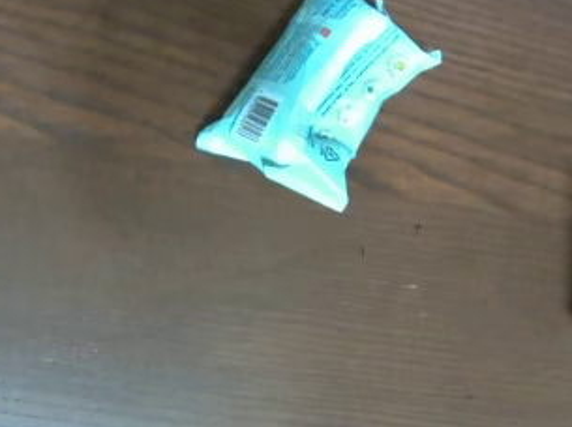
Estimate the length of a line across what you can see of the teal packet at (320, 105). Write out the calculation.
True size ≈ 10.6 cm
Edges: (266, 177), (388, 15)
Size in pixels = sqrt((388 - 266)^2 + (177 - 15)^2) = 203 px
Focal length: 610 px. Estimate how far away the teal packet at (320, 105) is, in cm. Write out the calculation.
Depth = focal length * true size / size in pixels = 610 * 10.6 / 203 = 31.9 cm
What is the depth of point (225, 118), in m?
0.316
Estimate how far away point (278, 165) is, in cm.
31.6
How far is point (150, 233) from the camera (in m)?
0.330
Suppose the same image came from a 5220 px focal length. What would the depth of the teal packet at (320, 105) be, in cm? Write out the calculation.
Depth = focal length * true size / size in pixels = 5220 * 10.6 / 203 = 272.6 cm
